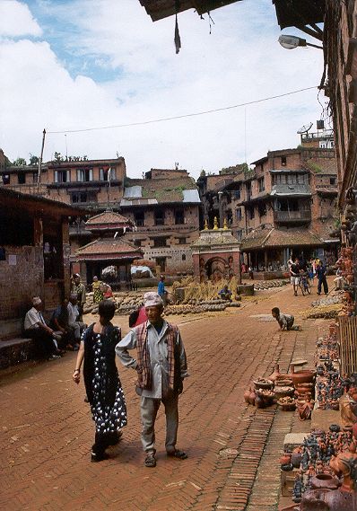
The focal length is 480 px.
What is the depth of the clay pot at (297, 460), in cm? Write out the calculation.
Endpoints: (296, 453), (296, 468)
True size ~ 14.2 cm
Apparent size = 468 - 453 = 15 px
Depth = focal length * true size / apparent size = 480 * 14.2 / 15 = 454.4 cm
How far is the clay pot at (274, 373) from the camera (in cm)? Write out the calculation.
Endpoints: (278, 363), (268, 381)
True size ~ 34.2 cm
Apparent size = sqrt((278 - 268)**2 + (381 - 363)**2) = 21 px
Depth = focal length * true size / apparent size = 480 * 34.2 / 21 = 781.7 cm
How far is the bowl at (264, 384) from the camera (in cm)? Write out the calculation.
Endpoints: (253, 382), (273, 384)
True size ~ 32.2 cm
Apparent size = sqrt((273 - 253)**2 + (384 - 382)**2) = 20 px
Depth = focal length * true size / apparent size = 480 * 32.2 / 20 = 772.8 cm
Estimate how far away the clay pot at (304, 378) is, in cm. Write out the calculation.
Endpoints: (291, 379), (315, 374)
True size ~ 38.4 cm
Apparent size = sqrt((315 - 291)**2 + (379 - 374)**2) = 25 px
Depth = focal length * true size / apparent size = 480 * 38.4 / 25 = 737.3 cm
